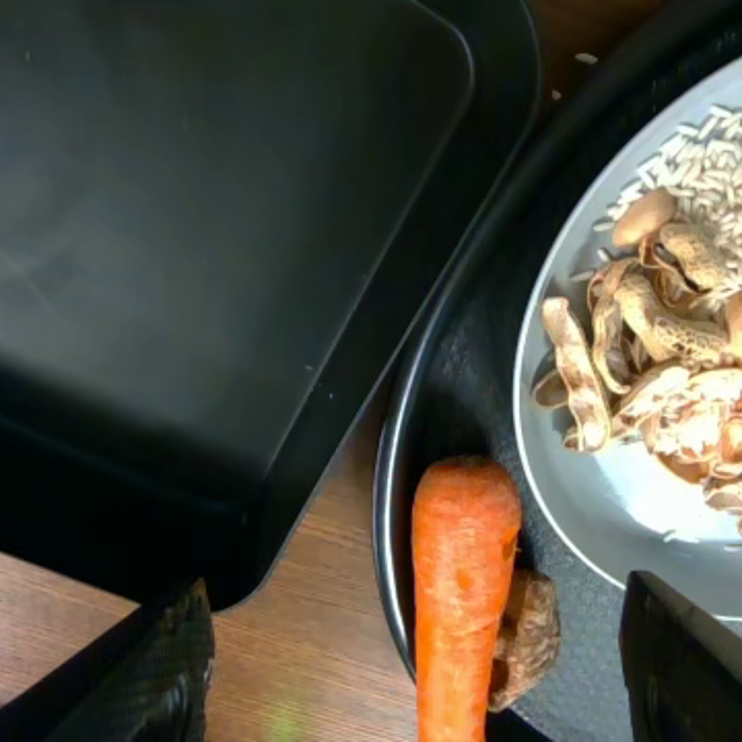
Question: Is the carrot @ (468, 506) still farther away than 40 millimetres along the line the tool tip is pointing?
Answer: yes

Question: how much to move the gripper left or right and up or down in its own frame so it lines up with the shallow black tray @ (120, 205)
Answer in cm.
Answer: 8.3 centimetres left and 3.2 centimetres up

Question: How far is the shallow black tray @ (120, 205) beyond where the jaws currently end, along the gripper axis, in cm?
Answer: 11.6 centimetres

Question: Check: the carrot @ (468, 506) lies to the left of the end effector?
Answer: no

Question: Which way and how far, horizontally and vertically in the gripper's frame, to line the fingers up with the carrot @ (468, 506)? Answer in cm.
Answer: 1.4 centimetres right and 4.8 centimetres down

